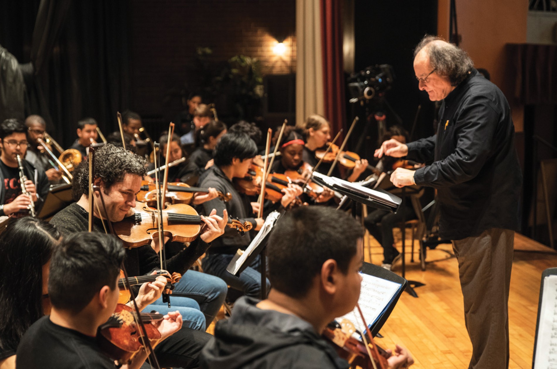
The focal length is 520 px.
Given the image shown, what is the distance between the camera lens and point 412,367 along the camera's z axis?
8.86 ft

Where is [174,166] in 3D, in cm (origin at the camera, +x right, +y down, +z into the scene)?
(-96, -17, 486)

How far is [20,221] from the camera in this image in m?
1.62

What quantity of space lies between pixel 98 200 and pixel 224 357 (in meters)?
1.26

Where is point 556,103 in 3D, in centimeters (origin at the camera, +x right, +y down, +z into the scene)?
(301, -87, 565)

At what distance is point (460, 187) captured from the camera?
7.52 ft

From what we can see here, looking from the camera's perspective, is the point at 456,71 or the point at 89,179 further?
the point at 456,71

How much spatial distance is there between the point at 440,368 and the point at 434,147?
1.12 meters

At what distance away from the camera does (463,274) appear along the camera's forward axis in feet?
7.71

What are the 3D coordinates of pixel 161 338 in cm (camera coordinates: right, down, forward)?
(-37, 48, 164)

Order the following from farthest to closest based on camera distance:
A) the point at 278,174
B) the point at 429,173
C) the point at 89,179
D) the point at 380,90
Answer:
the point at 380,90 → the point at 278,174 → the point at 429,173 → the point at 89,179

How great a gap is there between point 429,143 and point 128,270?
157 centimetres

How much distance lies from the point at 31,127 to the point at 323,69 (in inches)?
122

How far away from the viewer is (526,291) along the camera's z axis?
3.74 metres

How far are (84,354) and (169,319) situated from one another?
0.49 m

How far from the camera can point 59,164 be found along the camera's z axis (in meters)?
4.18

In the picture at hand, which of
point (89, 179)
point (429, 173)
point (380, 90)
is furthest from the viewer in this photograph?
point (380, 90)

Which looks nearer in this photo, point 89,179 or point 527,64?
point 89,179

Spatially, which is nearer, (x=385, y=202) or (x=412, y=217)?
(x=385, y=202)

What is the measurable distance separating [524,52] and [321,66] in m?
2.11

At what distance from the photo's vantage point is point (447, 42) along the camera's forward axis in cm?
236

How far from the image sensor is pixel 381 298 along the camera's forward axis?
6.09 ft

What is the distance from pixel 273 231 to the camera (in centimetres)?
119
